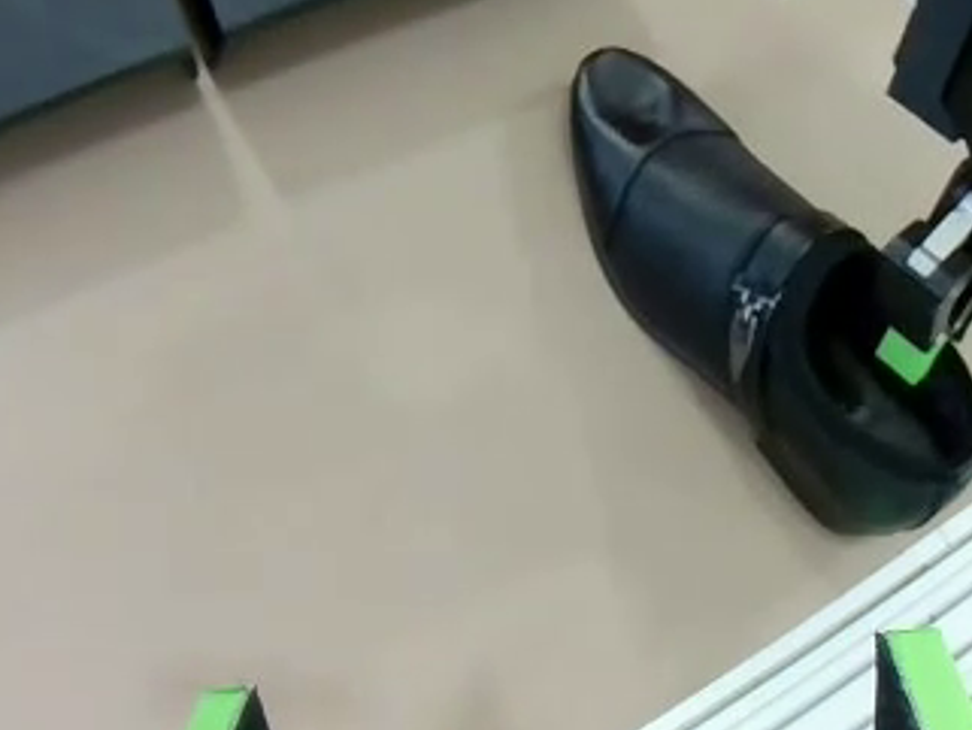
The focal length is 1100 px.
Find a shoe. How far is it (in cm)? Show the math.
Position in the image: (752, 283)
Edges: (682, 358), (834, 219)
Size in pixels = sqrt((834 - 682)**2 + (358 - 219)**2) = 206 px
True size ~ 9.4 cm
Distance from the camera = focal length * true size / size in pixels = 1100 * 9.4 / 206 = 50.2 cm
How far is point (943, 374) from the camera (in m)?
0.46
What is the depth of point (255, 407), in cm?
48.1
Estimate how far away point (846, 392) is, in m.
0.46
